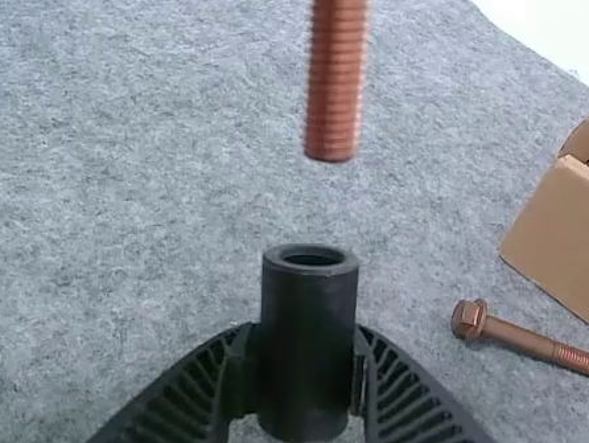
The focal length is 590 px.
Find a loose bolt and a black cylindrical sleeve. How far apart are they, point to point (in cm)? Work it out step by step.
Loose bolt: pixel (530, 340), depth ≈ 26.4 cm
Black cylindrical sleeve: pixel (308, 337), depth ≈ 11.9 cm
Difference in the image plane ≈ 9.5 cm
Depth difference = 26.4 − 11.9 = 14.5 cm
Straight-line distance = √(difference in the image plane² + depth difference²) = √(9.5² + 14.5²) = 17.3 cm
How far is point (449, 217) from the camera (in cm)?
32.3
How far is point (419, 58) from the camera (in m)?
0.433
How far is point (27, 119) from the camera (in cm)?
29.0
